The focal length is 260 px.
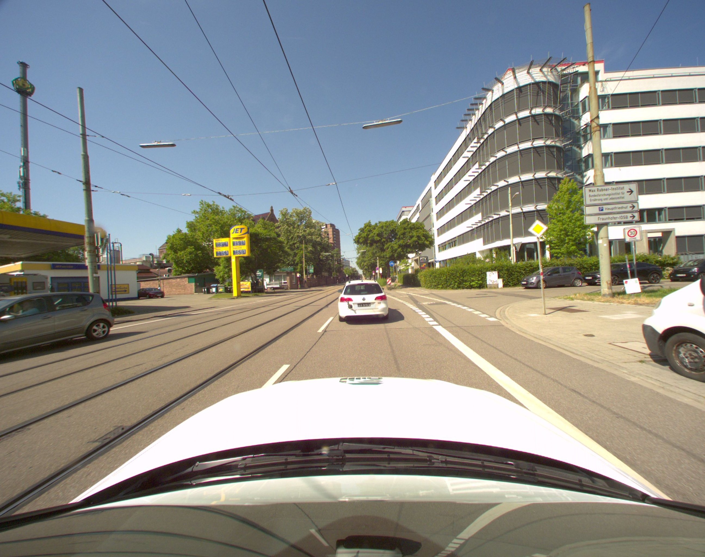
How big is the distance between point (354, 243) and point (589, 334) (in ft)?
112

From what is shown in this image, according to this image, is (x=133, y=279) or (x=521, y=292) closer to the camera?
(x=521, y=292)

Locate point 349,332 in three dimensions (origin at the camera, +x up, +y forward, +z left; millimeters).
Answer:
(-1581, 7589, 224)

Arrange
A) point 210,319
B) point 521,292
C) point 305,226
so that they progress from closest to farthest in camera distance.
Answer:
point 210,319
point 521,292
point 305,226

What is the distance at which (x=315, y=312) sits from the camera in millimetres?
12466

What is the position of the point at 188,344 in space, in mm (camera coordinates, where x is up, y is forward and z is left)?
(-1750, 6971, 4465)

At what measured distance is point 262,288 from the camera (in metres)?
39.2

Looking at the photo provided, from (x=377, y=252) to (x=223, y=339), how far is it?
86.8ft

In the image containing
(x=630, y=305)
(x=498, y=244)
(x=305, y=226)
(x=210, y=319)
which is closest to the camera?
(x=630, y=305)

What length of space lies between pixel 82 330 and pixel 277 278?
145 ft

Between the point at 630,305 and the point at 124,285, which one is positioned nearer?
the point at 630,305

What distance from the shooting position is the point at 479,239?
33.3 metres

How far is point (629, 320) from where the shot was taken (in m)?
4.46

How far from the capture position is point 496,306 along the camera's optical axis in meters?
11.1

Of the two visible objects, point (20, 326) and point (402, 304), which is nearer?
point (20, 326)

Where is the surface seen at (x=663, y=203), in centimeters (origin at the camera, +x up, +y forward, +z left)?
(781, 2844, -3300)

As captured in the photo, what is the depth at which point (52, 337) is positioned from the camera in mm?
7275

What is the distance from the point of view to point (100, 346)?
24.4 ft

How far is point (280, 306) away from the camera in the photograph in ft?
55.8

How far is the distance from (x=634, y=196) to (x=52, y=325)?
4501 cm

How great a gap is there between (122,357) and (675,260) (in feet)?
33.9

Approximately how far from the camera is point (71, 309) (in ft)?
25.7

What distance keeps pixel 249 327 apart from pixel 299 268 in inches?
2262
